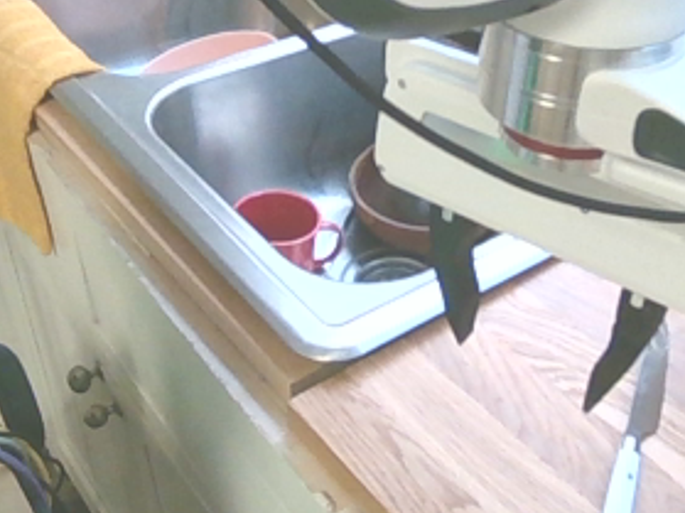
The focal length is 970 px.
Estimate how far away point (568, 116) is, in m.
0.401
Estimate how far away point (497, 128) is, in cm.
45.7
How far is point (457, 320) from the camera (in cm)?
54.7
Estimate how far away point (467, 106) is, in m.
0.461
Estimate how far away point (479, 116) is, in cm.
46.0
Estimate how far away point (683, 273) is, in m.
0.430
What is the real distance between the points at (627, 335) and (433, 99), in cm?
15.0
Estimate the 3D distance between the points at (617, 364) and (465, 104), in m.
0.153
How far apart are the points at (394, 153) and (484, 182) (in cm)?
5.6
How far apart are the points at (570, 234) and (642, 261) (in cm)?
3.6
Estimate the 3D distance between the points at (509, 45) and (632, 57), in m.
0.050
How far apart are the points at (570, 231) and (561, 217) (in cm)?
0.8
